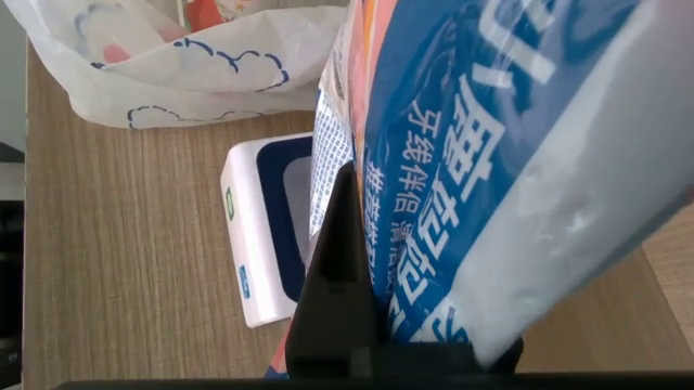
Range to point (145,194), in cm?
20.6 cm.
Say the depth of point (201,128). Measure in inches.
9.1 in.
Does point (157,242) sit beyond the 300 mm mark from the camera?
No.
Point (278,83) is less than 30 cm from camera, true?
Yes.
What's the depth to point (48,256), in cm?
17.9 cm.
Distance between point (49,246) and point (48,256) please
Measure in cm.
0.5 cm.
